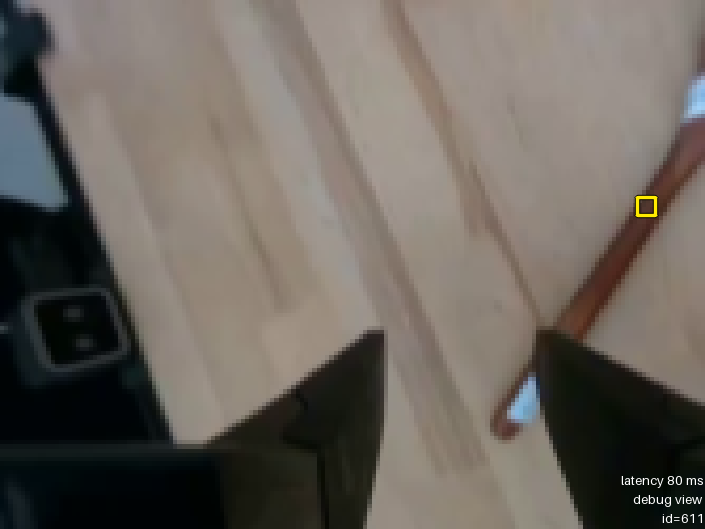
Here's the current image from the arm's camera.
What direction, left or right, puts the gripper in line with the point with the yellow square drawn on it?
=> right
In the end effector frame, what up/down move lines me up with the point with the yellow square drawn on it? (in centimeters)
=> up 1.5
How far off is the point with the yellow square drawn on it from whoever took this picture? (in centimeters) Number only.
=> 17.7
